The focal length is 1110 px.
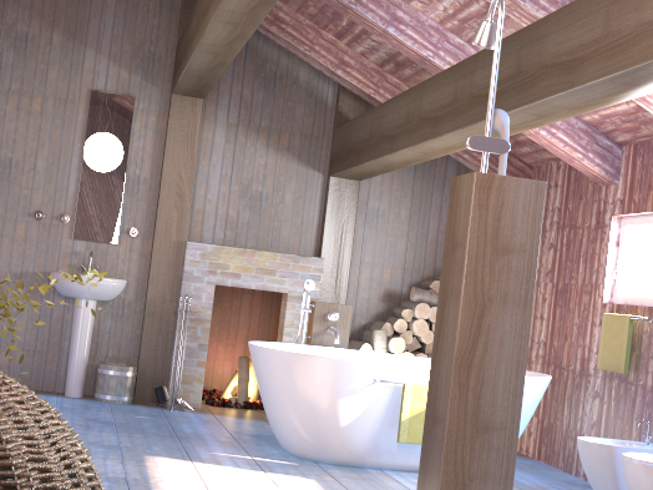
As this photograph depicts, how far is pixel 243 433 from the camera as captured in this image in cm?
757

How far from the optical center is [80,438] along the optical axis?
6.51 metres

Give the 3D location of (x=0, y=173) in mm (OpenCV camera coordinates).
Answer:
(-2549, -555, 8630)

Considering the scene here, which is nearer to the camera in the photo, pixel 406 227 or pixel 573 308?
pixel 573 308

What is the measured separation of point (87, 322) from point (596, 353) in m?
3.82

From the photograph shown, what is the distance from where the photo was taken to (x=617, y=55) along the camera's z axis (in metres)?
4.27

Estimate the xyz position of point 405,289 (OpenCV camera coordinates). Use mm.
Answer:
(668, 379, 9335)

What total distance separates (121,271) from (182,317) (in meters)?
0.68

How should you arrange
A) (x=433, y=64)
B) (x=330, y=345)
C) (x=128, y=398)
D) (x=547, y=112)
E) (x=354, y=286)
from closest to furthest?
(x=547, y=112)
(x=433, y=64)
(x=330, y=345)
(x=128, y=398)
(x=354, y=286)

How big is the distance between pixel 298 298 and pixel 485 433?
5.28 metres

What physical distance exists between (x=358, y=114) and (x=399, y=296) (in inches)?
61.6

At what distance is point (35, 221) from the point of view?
868cm

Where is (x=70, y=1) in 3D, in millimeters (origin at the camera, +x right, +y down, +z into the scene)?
(-2032, -1928, 8766)

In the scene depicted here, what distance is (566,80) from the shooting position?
4707mm

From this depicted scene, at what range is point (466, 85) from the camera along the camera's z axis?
19.6ft

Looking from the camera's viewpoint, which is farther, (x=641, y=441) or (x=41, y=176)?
(x=41, y=176)

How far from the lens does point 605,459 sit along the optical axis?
6.11 metres

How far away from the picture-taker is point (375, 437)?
257 inches

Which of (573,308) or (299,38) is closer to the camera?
(573,308)

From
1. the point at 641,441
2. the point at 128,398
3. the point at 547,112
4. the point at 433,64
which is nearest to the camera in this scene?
the point at 547,112

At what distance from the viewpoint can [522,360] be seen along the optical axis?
3.73 meters

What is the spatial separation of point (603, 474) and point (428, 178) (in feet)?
12.5

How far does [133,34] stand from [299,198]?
6.18 feet
